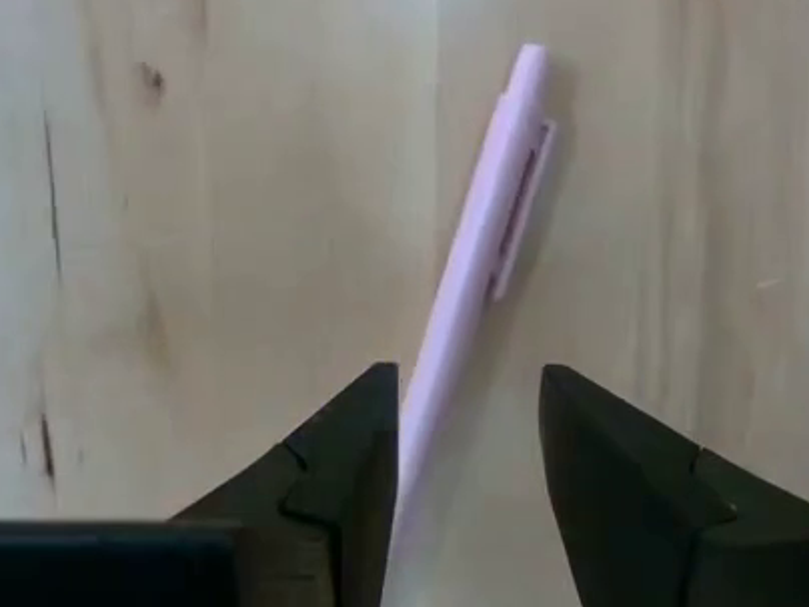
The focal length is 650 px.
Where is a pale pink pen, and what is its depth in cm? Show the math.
Pixel: (517, 151)
Endpoints: (396, 521), (547, 56)
Span in the image = sqrt((547 - 396)**2 + (521 - 56)**2) = 489 px
Physical span ~ 9.8 cm
Depth = focal length * physical span / span in the image = 650 * 9.8 / 489 = 13.0 cm
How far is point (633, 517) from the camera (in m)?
0.07
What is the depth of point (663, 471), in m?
0.07
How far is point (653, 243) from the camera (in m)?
0.14
